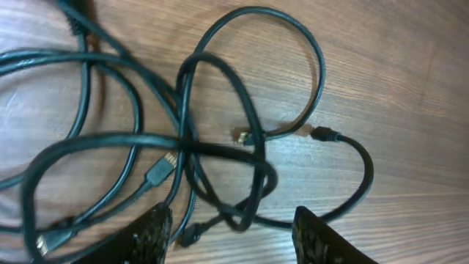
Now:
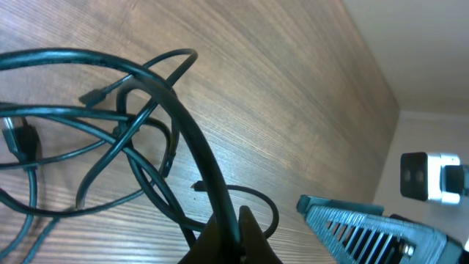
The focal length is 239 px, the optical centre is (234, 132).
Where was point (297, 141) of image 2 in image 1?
[398, 59]
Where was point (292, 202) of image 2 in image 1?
[407, 156]
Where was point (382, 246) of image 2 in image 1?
out of view
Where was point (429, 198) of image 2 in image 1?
out of view
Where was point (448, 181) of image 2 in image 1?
out of view
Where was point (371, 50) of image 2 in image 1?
out of view
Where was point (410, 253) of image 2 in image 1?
out of view
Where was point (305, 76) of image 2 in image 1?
out of view
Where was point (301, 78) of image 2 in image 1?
out of view
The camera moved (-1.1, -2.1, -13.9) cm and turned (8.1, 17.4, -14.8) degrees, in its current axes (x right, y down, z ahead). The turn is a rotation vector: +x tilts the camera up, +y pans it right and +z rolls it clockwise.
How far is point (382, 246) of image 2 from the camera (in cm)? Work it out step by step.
Match in image 1: out of view, so can't triangulate
Depth ≈ 16.2 cm
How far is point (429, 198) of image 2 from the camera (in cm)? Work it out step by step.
Match in image 1: out of view, so can't triangulate
Depth ≈ 18.5 cm
